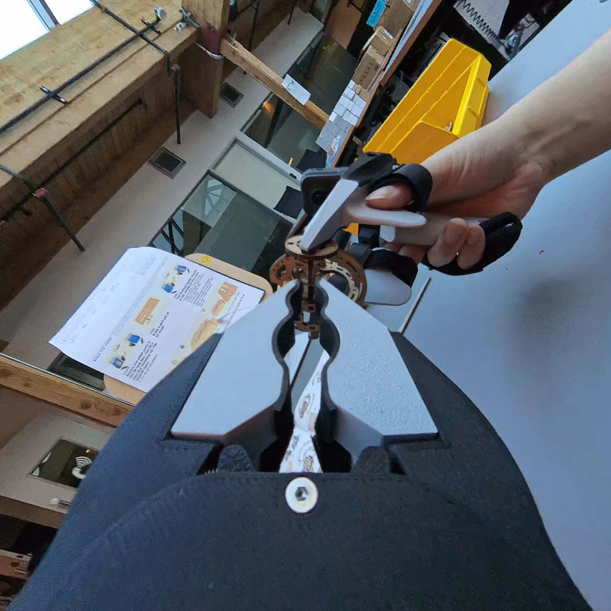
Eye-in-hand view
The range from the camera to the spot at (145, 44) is 3.45 metres.
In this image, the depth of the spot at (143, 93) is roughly 3.95 metres.
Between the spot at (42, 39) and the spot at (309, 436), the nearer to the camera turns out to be the spot at (309, 436).
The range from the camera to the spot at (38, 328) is 3.36 metres.
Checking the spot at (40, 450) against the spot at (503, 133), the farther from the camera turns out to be the spot at (40, 450).
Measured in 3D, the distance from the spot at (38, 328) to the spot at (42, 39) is 3.18 metres.
